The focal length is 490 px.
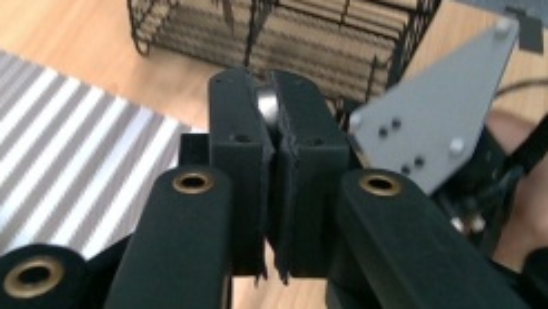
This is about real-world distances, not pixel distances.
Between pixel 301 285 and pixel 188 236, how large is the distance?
0.265 m

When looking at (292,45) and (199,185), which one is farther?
(292,45)

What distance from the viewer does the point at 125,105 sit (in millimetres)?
368

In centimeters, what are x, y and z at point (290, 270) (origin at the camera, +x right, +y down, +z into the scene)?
(0.3, 2.2, 9.4)

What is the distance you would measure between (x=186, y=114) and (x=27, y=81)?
0.437ft

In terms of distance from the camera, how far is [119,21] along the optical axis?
411 millimetres

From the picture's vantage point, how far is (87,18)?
40.9cm

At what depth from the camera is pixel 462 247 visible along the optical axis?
0.215 feet

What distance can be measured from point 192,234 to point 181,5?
1.290 feet

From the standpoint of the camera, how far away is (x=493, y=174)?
226mm

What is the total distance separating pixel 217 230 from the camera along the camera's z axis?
66mm

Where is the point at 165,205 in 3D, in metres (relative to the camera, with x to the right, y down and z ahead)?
(-0.016, 0.007, 0.070)

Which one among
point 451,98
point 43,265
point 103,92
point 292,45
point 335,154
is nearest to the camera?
point 43,265

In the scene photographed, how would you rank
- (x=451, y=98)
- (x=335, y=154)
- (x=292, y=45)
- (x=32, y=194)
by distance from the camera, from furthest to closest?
(x=292, y=45) → (x=32, y=194) → (x=451, y=98) → (x=335, y=154)

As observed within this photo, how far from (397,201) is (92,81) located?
35.0cm

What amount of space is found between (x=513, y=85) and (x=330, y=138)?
374 mm

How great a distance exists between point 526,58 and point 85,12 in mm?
389

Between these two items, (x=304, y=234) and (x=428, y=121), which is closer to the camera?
(x=304, y=234)

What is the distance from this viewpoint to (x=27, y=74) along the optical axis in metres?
0.373

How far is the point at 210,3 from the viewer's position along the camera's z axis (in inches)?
16.83

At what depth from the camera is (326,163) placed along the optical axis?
8.6 cm

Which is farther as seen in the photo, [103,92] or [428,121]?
[103,92]

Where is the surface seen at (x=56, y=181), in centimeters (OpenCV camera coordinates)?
(-15.4, 1.9, 33.1)
